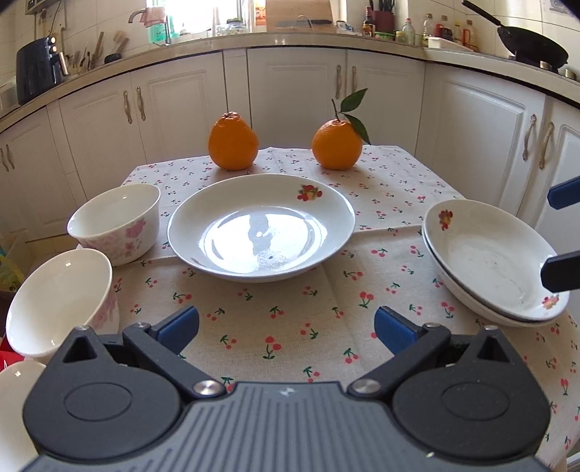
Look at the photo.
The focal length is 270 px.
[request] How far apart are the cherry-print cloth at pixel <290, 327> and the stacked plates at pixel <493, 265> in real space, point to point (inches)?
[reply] 8.5 inches
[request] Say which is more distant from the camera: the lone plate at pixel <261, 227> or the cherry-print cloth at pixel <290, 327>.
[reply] the lone plate
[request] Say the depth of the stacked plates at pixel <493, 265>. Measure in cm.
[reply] 22.0 centimeters
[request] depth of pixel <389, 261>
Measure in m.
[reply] 0.248 meters
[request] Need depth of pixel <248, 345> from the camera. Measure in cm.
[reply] 18.2 centimeters
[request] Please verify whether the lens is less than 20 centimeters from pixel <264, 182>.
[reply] no
